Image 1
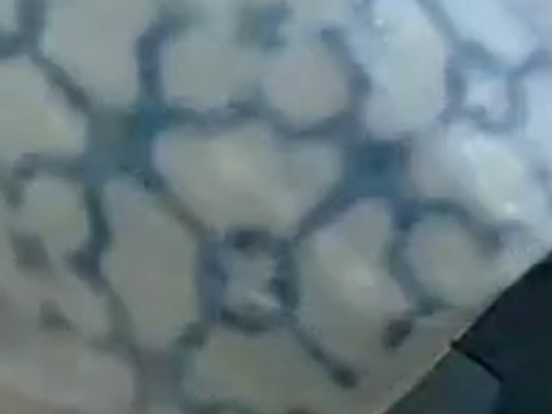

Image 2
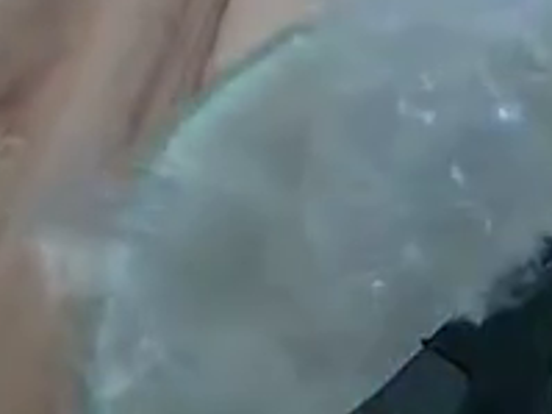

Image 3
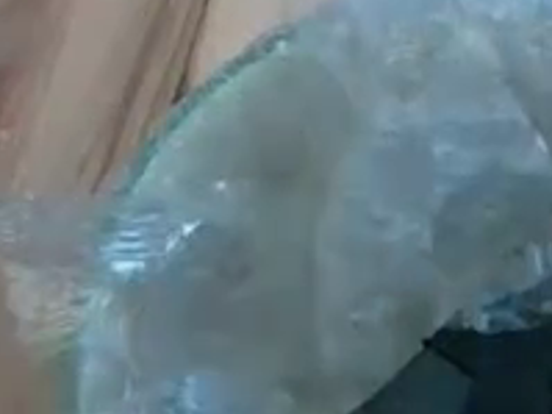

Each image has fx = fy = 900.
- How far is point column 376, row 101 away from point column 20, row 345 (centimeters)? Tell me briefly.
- ~12.3 centimeters
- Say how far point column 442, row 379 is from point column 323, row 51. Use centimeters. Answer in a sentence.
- I get 5.5 centimeters.
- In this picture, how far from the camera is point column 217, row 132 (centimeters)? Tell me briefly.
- 11.5 centimeters.
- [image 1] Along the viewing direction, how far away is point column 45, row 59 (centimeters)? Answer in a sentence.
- The depth is 10.1 centimeters.
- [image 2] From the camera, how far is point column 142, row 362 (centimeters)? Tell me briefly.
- Somewhere near 11.2 centimeters.
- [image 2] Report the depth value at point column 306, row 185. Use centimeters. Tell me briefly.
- 10.9 centimeters or so.
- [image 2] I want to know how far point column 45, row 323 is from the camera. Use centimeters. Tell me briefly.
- 21.3 centimeters.
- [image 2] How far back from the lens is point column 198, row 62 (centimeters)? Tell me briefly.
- About 23.8 centimeters from the camera.
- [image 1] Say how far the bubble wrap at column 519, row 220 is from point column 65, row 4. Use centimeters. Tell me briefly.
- Roughly 5.4 centimeters.
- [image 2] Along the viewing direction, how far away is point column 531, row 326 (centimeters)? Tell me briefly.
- 7.8 centimeters.
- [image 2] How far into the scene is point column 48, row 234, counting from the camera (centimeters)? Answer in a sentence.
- It's roughly 22.2 centimeters from the lens.
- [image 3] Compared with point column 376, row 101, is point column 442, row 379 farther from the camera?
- no
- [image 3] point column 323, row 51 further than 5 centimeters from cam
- yes
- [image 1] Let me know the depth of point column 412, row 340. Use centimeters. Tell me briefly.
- Depth: 10.3 centimeters.
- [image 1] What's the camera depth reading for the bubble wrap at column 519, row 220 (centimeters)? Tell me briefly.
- 10.0 centimeters.
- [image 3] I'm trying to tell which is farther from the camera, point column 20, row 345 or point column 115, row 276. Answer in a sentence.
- Point column 20, row 345 is deeper.
